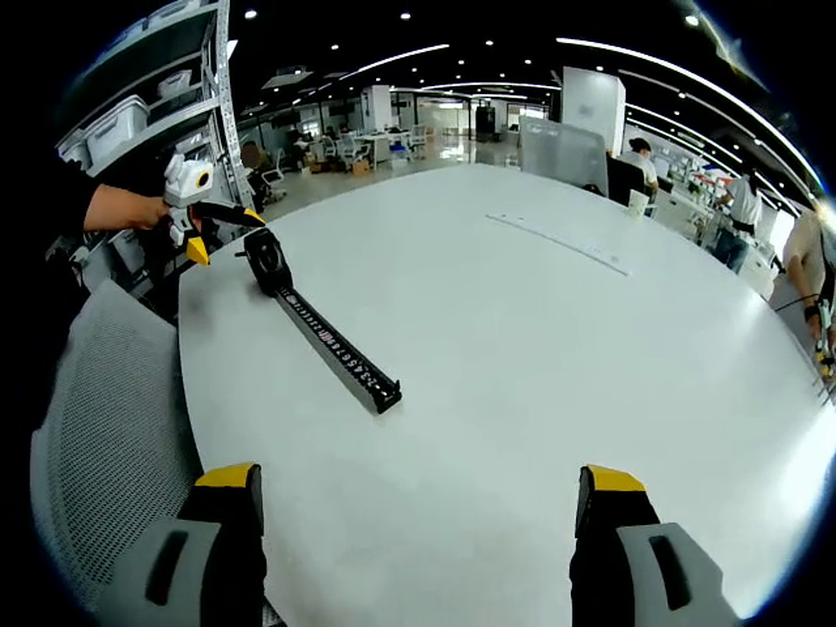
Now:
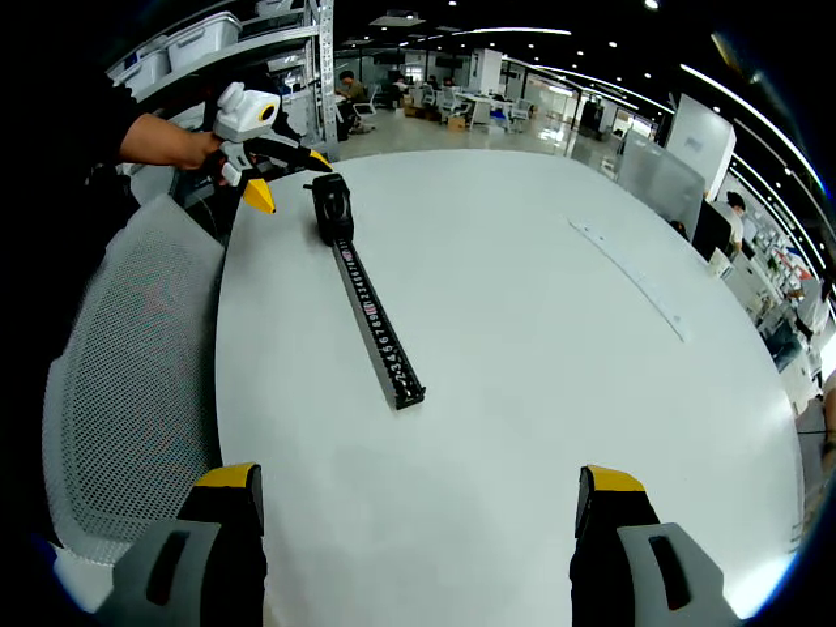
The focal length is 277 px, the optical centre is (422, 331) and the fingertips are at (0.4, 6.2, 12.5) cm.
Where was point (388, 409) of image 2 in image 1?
[368, 415]
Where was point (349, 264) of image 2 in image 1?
[295, 306]
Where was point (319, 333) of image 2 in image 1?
[283, 369]
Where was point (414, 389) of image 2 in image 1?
[389, 388]
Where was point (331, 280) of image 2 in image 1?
[281, 323]
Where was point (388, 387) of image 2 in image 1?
[363, 394]
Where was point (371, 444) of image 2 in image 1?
[362, 453]
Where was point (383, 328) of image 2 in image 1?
[343, 348]
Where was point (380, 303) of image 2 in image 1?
[334, 328]
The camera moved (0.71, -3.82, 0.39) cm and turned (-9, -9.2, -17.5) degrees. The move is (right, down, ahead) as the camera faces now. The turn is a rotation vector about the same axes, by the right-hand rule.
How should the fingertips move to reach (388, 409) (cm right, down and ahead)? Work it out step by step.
Match in image 1: (368, 415)
Lens distortion: small
With the camera's turn undone = (368, 415) rotated by (9, 9.2, 17.5) degrees = (398, 356)
Parallax in y = 356 - 409 = -53 px
Pixels from centre = 356 - 331 = 25 px
Depth = (focal length × move down - pixels from centre × move ahead) / parallax = (277 × (-3.82) - 25 × 0.39) / (-53) = (-1058.14 - 9.75) / (-53) = -1067.89 / (-53) = 20.1 cm
Right of the camera ≈ -2.5 cm
Down from the camera ≈ 5.9 cm
From the fingertips = (right, down, depth) - fingertips = (-2.5, 5.9, 20.1) - (0.4, 6.2, 12.5) = (-2.9, -0.3, 7.6) cm
Between the fingers? no
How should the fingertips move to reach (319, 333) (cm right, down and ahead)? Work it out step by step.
Match in image 1: (283, 369)
Lens distortion: small
With the camera's turn undone = (283, 369) rotated by (9, 9.2, 17.5) degrees = (336, 291)
Parallax in y = 291 - 333 = -42 px
Pixels from centre = 291 - 331 = -40 px
Depth = (focal length × move down - pixels from centre × move ahead) / parallax = (277 × (-3.82) - (-40) × 0.39) / (-42) = (-1058.14 - (-15.6)) / (-42) = -1042.54 / (-42) = 24.8 cm
Right of the camera ≈ -9.7 cm
Down from the camera ≈ 0.2 cm
From the fingertips = (right, down, depth) - fingertips = (-9.7, 0.2, 24.8) - (0.4, 6.2, 12.5) = (-10.1, -6.0, 12.3) cm
Between the fingers? no
